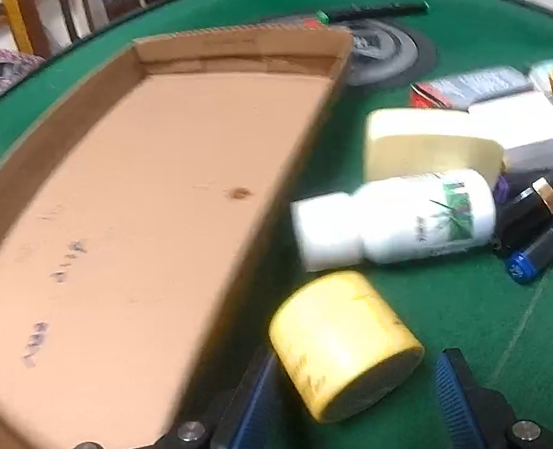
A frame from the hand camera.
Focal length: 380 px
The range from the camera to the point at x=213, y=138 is 22 centimeters.
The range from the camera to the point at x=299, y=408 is 12 centimeters.
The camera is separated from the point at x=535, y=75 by 20 centimeters.
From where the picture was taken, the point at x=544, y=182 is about 14 centimeters away.
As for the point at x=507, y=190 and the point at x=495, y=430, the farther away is the point at x=507, y=190.
